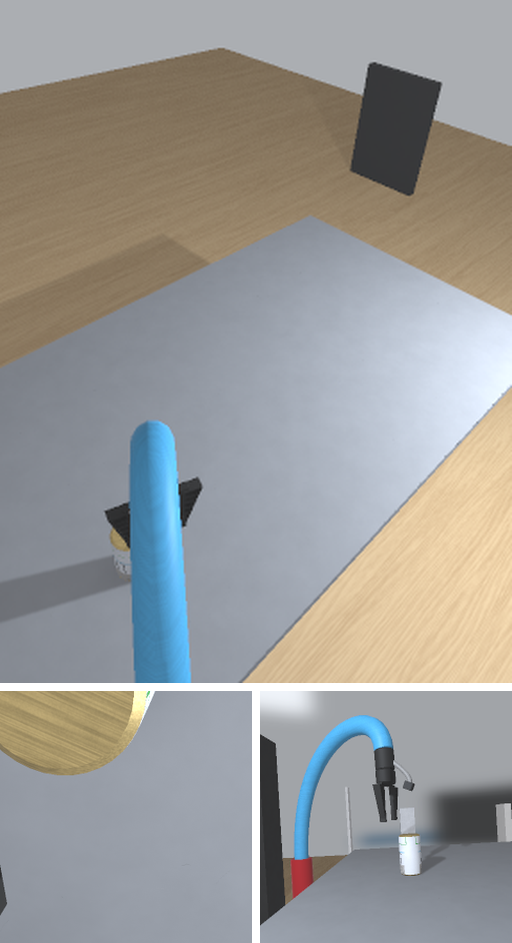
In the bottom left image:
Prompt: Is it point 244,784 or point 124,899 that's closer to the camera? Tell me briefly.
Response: Closer: point 244,784

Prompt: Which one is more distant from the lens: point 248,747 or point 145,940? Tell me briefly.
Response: Point 145,940, it's more distant.

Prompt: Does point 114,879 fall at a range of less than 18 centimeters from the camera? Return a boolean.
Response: False

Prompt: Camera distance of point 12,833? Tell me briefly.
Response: 29.9 centimeters, roughly.

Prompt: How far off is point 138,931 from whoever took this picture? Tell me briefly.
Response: Somewhere near 32.7 centimeters.

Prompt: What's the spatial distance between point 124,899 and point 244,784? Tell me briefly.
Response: That's roughly 14.1 centimeters.

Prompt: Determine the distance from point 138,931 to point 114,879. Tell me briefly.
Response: Estimated: 5.9 centimeters.

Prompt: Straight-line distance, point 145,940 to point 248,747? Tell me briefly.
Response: Roughly 19.6 centimeters in a straight line.

